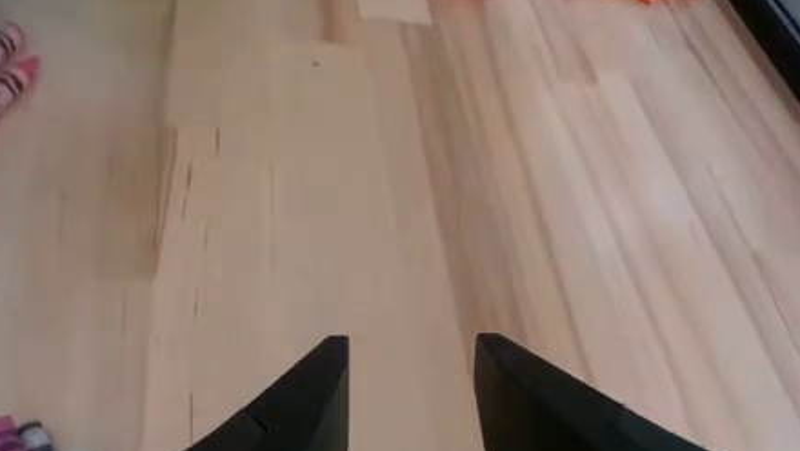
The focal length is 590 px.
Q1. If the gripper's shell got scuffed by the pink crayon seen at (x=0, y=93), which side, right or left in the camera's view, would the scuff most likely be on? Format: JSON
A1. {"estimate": "left"}

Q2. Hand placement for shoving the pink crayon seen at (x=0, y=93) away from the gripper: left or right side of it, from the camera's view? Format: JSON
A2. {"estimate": "right"}

